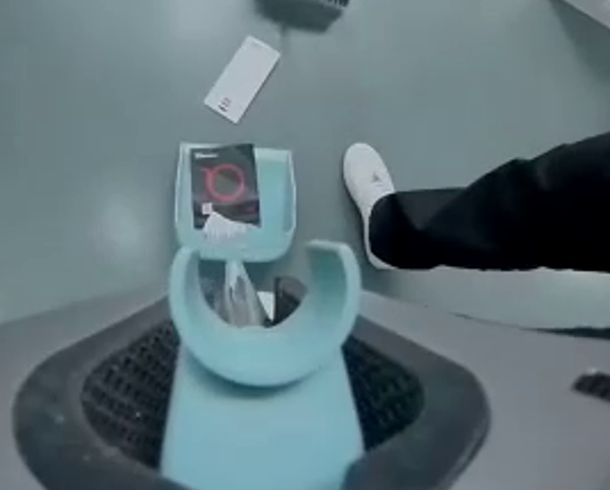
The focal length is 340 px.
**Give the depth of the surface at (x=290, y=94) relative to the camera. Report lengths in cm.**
75.9

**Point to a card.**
(x=246, y=80)

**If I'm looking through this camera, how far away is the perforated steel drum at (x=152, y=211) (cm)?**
Not in the image.

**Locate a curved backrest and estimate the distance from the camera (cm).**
Not in frame.

